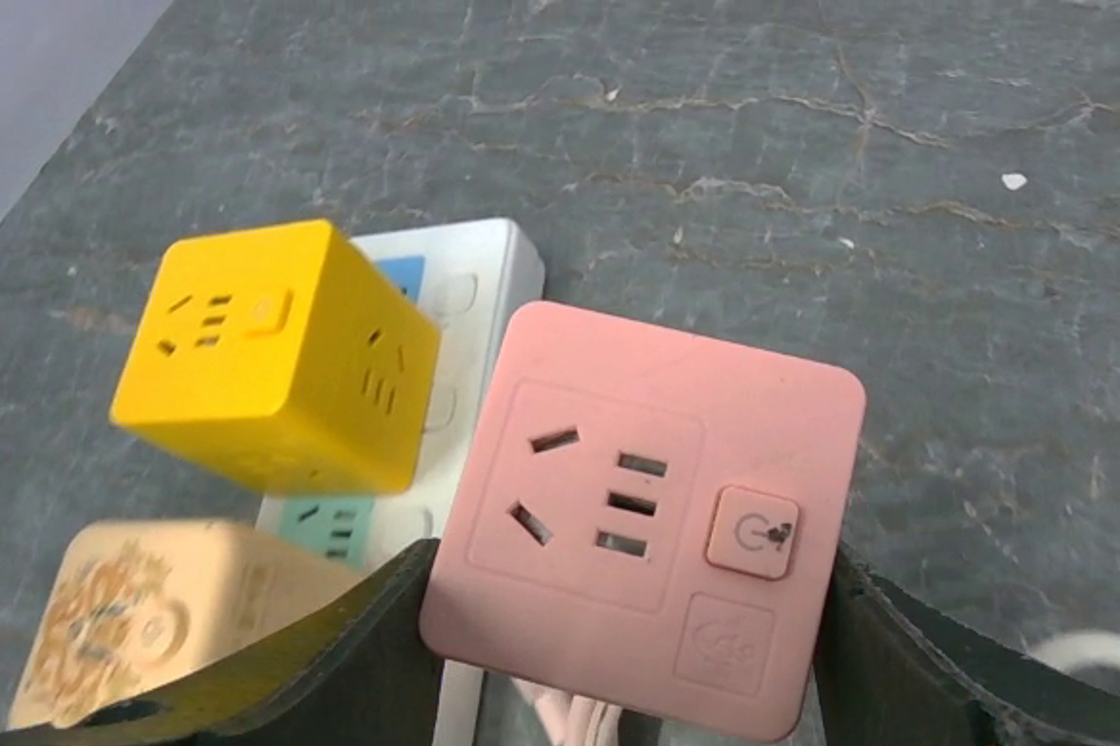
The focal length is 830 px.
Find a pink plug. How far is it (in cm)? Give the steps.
Position in the image: (628, 583)
Edge pixels: (463, 477), (831, 561)
Span in pixels = √((831 − 463)² + (561 − 477)²) = 377 px
True span ≈ 5.7 cm
Depth = focal length × true span / span in pixels = 830 × 5.7 / 377 = 12.5 cm
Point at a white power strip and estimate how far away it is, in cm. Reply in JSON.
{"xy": [470, 269], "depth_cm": 27.8}
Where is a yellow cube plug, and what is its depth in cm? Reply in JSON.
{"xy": [279, 373], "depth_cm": 20.6}
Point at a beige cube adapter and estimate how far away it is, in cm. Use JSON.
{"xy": [177, 589], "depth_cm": 19.0}
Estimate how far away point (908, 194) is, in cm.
27.4
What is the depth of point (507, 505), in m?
0.13
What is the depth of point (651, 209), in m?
0.30
